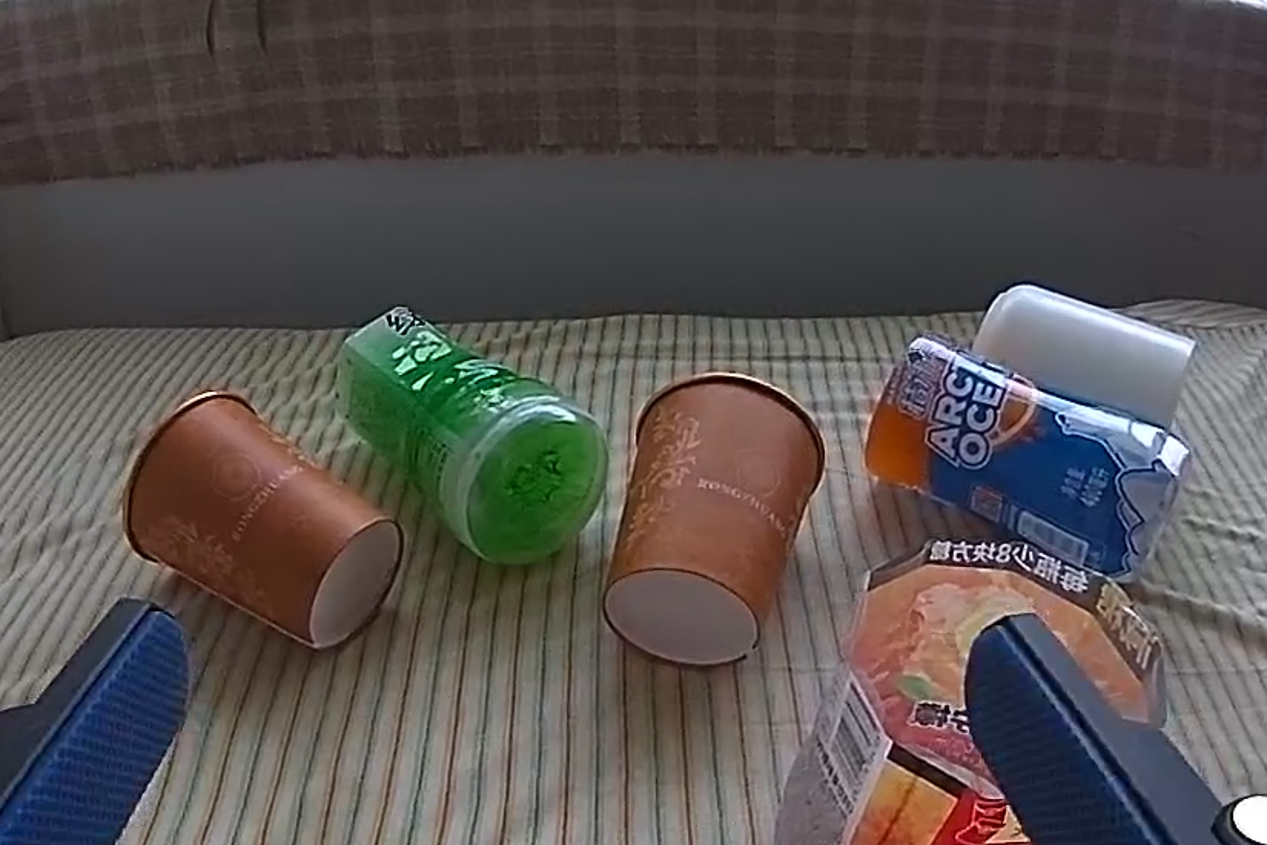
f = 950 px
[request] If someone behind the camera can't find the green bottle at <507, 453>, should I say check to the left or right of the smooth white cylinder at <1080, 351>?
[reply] left
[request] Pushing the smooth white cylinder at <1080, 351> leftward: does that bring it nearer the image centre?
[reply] yes
